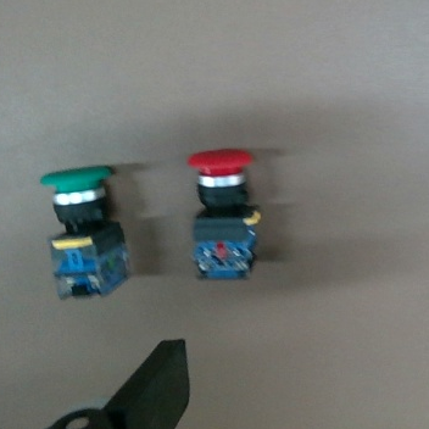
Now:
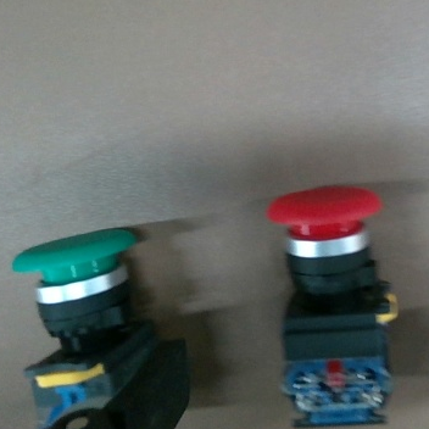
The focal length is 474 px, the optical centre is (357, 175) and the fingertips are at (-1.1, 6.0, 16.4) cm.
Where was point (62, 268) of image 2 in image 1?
[68, 185]
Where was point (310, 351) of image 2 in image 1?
[207, 237]
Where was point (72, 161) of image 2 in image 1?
[71, 124]
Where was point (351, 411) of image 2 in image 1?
[229, 271]
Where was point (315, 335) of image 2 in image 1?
[210, 228]
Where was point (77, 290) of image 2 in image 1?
[77, 198]
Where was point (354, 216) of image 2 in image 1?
[236, 164]
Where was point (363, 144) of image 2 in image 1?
[248, 124]
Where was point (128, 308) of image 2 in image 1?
[106, 211]
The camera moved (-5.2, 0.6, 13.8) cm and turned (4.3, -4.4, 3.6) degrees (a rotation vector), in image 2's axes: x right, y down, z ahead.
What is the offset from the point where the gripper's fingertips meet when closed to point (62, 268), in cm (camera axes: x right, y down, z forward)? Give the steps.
In image 1: (68, 185)
Lens distortion: small
With the camera's turn undone = (68, 185) rotated by (-4.3, 4.4, -3.6) degrees = (117, 236)
Shift in x = 117 - 62 = 55 px
Pixels from centre = 117 - 357 = -240 px
Depth = (focal length * move right - pixels from centre * move ahead) / shift = (474 * (-5.2) - (-240) * 13.8) / 55 = (-2464.8 - (-3312)) / 55 = 847.2 / 55 = 15.4 cm
Right of the camera ≈ -9.7 cm
Down from the camera ≈ 3.1 cm
Offset = (right, down, depth) - fingertips = (-9.7, 3.1, 15.4) - (-1.1, 6.0, 16.4) = (-8.6, -2.9, -1.0) cm
Between the fingers? no
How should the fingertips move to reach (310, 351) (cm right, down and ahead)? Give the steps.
In image 1: (207, 237)
Lens distortion: small
With the camera's turn undone = (207, 237) rotated by (-4.3, 4.4, -3.6) degrees = (250, 280)
Shift in y = 280 - 351 = -71 px
Pixels from centre = 280 - 175 = 105 px
Depth = (focal length * move down - pixels from centre * move ahead) / shift = (474 * 0.6 - 105 * 13.8) / (-71) = (284.4 - 1449) / (-71) = -1164.6 / (-71) = 16.4 cm
Right of the camera = (x - centre x) * depth / focal length = (310 - 357) * 16.4 / 474 = -1.6 cm
Down from the camera = (y - centre y) * depth / focal length = (351 - 175) * 16.4 / 474 = 6.1 cm
Offset = (right, down, depth) - fingertips = (-1.6, 6.1, 16.4) - (-1.1, 6.0, 16.4) = (-0.5, 0.1, 0.0) cm
Between the fingers? yes
